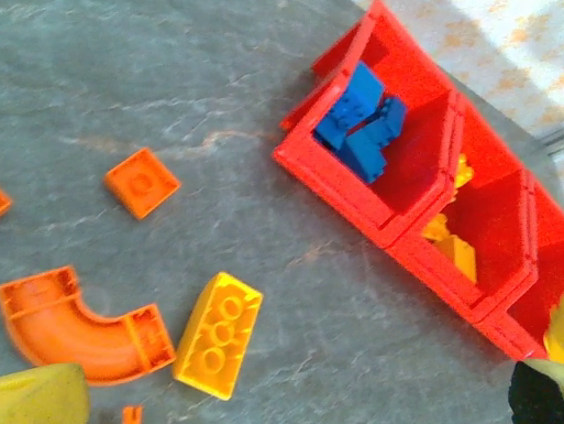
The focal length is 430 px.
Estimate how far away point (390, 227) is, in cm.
33.9
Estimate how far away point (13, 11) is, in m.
0.254
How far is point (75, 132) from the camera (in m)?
0.252
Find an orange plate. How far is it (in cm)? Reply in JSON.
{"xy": [140, 181], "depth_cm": 25.8}
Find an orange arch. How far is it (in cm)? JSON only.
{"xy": [52, 327], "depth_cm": 20.2}
